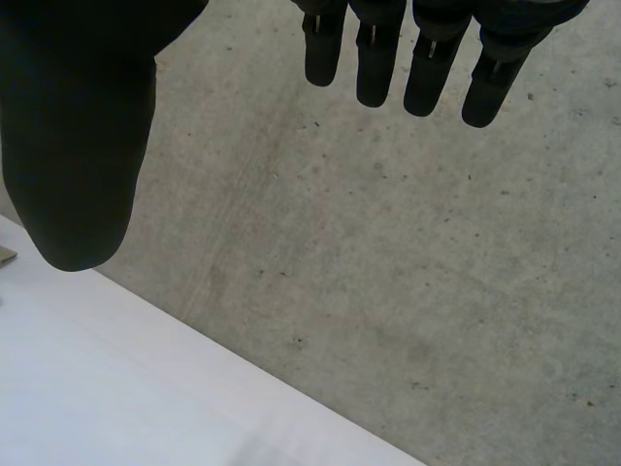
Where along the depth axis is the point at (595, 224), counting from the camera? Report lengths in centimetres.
56.5cm
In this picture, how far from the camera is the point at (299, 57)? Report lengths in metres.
0.663m
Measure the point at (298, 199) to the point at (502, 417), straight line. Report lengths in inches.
18.7in
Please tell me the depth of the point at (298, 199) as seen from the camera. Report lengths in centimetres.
66.1cm
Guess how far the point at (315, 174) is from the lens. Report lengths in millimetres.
656mm
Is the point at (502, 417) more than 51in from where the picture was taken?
no
